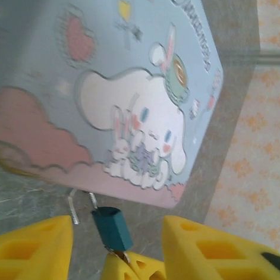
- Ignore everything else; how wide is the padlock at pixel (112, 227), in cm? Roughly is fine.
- The padlock at pixel (112, 227) has a width of 2 centimeters.
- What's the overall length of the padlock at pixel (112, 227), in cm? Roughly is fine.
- The estimate for the length of the padlock at pixel (112, 227) is 3 centimeters.
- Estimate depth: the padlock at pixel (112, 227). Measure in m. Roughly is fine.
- The camera sees the padlock at pixel (112, 227) at a depth of 0.14 meters.
